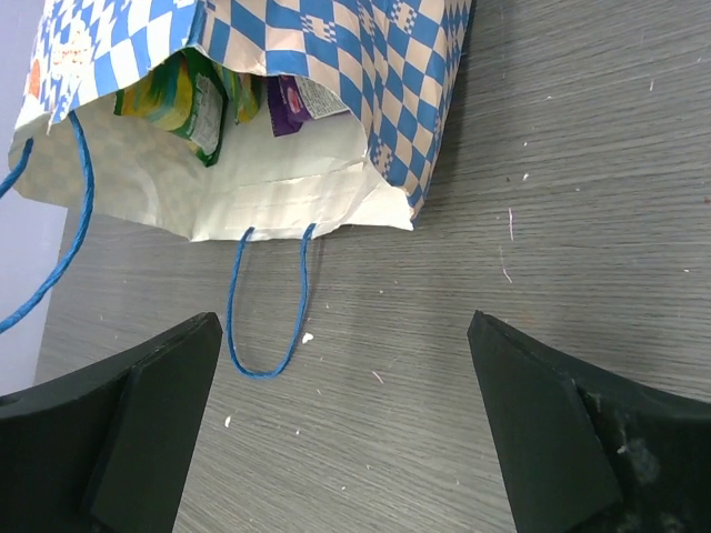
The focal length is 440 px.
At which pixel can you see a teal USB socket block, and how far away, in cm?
This photo doesn't show any teal USB socket block.
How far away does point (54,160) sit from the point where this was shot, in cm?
Roughly 27.7 centimeters.
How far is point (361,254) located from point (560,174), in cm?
Roughly 12.3 centimeters.
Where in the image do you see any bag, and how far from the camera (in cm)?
(367,67), 17.2 centimeters
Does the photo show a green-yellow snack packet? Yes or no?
Yes.
